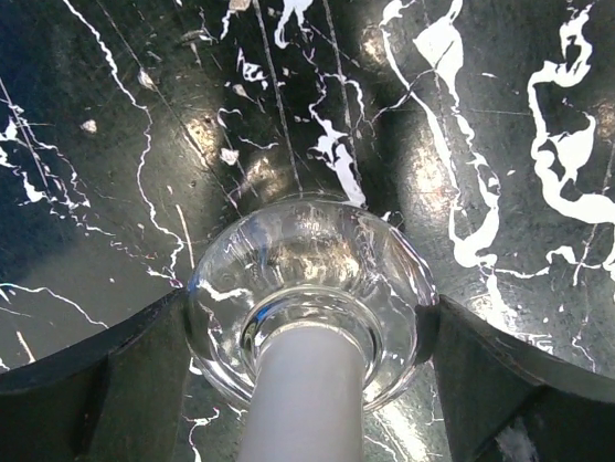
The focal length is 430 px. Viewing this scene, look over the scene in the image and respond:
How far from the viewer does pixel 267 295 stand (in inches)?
4.72

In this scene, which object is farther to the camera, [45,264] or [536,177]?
[45,264]

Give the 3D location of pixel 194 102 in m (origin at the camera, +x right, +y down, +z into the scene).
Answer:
(-0.038, -0.044, 0.149)

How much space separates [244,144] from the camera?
6.09 inches

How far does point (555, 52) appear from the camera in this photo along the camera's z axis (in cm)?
13.9

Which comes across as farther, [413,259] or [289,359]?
[413,259]

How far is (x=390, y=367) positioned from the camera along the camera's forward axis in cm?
12.7

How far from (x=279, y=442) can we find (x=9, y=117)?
0.470ft

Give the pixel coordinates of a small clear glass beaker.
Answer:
(298, 274)

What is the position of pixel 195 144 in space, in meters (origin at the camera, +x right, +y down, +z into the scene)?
(-0.039, -0.031, 0.155)

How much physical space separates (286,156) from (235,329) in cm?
6.5

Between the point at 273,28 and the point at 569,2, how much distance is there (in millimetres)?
93

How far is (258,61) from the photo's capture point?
14.3 cm

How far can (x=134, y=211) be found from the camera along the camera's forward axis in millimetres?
167

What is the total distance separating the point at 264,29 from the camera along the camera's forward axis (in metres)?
0.14

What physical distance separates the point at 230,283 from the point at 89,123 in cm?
8.1

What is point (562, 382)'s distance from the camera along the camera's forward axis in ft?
0.23
